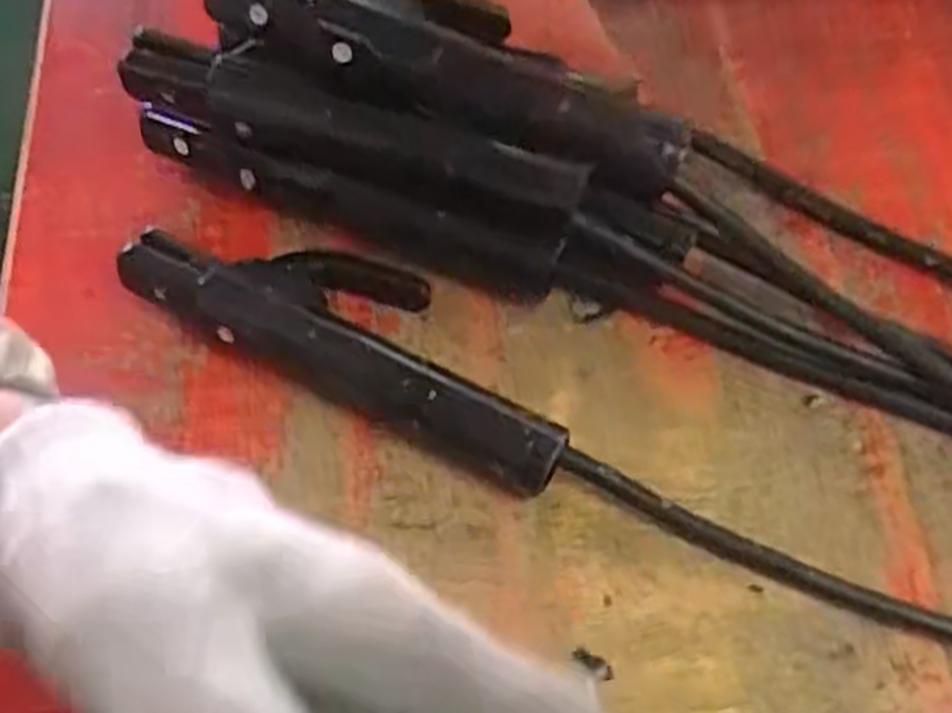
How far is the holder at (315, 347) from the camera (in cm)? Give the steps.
Opposite edges: (129, 243), (557, 465)
Actual size ≈ 18.9 cm
Size in pixels = √((557 − 129)² + (465 − 243)²) = 482 px
Focal length ≈ 990 px
Distance = focal length × actual size / size in pixels = 990 × 18.9 / 482 = 38.8 cm
